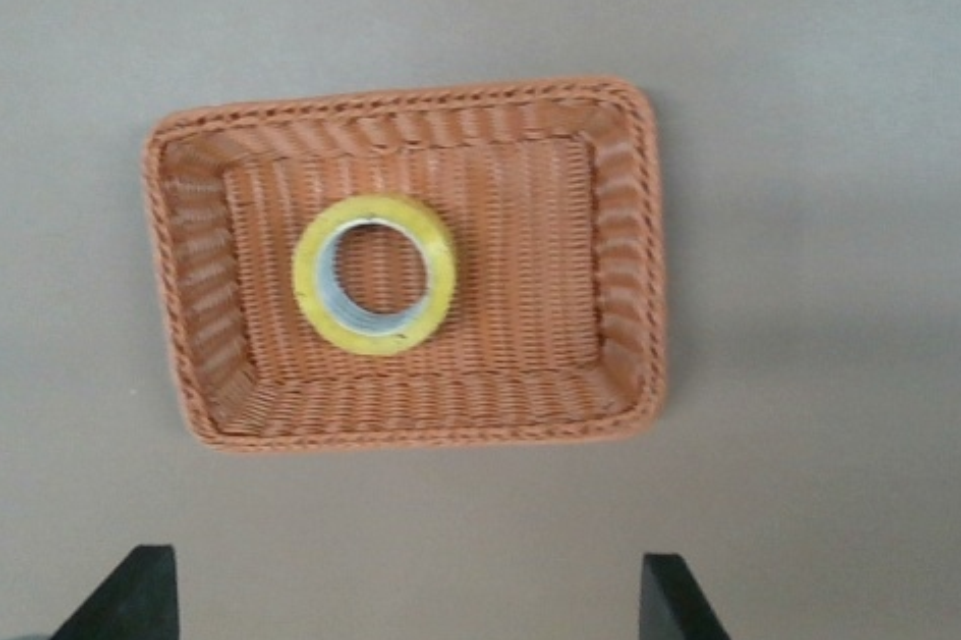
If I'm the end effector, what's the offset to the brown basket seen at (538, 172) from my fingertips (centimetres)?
6.6 to the right, then 11.7 up, then 42.1 forward
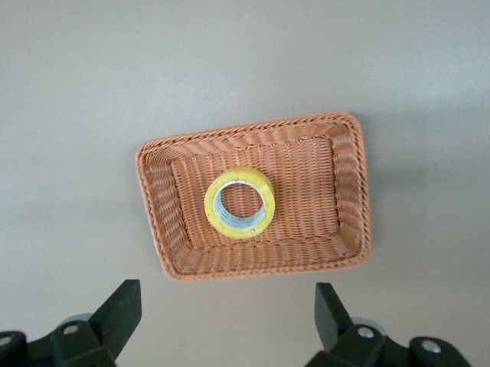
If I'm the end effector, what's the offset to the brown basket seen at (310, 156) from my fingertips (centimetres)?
11.4 to the right, then 8.4 up, then 33.5 forward
